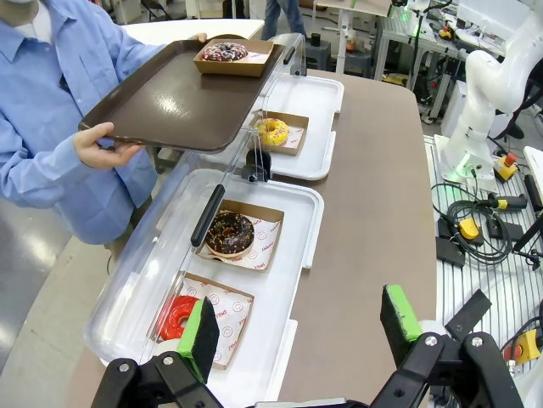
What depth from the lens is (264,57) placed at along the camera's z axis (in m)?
0.528

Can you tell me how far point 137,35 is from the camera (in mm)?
1378

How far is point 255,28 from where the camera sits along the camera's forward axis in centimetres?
134.7

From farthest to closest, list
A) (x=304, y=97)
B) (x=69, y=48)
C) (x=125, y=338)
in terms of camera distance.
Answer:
1. (x=304, y=97)
2. (x=69, y=48)
3. (x=125, y=338)

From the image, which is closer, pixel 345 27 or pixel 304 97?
pixel 304 97

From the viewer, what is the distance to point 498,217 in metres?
0.759

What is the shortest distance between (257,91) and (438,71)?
252.1 cm

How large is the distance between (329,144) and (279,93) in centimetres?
28.0

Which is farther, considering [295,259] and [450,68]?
[450,68]

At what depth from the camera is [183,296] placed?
48.5 cm

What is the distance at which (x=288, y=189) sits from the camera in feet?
2.071

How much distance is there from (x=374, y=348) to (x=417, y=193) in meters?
0.380

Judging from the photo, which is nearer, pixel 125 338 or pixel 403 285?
pixel 125 338

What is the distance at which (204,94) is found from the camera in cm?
50.8

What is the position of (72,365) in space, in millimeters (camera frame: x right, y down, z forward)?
(-971, 772, 1143)

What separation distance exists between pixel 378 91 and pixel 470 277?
0.652m

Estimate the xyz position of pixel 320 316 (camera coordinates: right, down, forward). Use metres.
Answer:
(0.083, 0.181, 0.490)

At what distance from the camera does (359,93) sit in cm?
92.5

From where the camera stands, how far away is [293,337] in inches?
17.57

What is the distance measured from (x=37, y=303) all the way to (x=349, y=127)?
5.897ft

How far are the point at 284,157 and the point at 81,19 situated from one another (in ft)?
1.833

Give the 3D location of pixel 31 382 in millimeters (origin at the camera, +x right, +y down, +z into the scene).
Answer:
(-1227, 892, 1039)

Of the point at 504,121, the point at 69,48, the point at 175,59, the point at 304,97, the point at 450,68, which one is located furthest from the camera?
the point at 450,68
